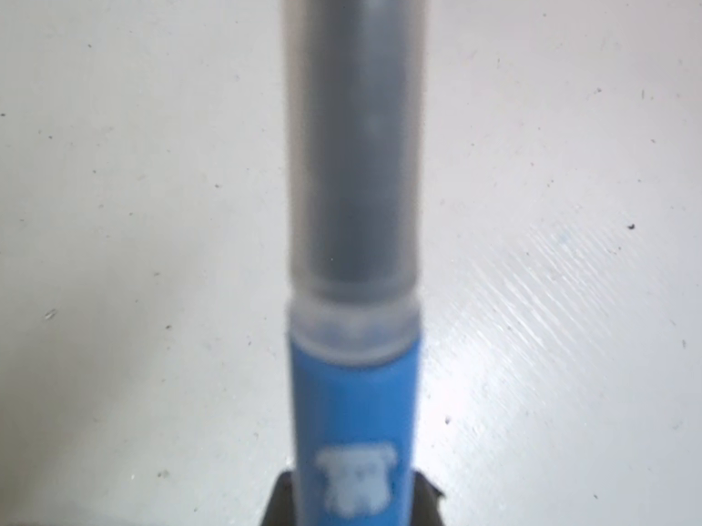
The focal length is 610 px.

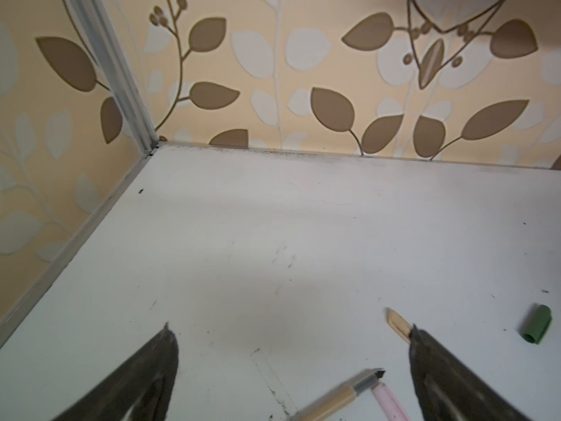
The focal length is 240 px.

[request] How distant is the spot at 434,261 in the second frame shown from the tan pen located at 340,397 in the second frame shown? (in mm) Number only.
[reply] 227
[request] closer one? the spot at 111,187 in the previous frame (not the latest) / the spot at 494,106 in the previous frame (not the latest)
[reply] spot at 111,187 in the previous frame (not the latest)
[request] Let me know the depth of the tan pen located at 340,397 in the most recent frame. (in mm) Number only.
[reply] 233
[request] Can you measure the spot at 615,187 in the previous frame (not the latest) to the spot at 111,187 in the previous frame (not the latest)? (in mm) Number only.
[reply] 192
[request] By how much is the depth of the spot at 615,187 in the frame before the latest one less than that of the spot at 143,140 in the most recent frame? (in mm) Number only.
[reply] 322
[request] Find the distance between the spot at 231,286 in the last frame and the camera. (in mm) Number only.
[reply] 322
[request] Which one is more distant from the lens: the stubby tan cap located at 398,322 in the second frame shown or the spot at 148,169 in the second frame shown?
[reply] spot at 148,169 in the second frame shown
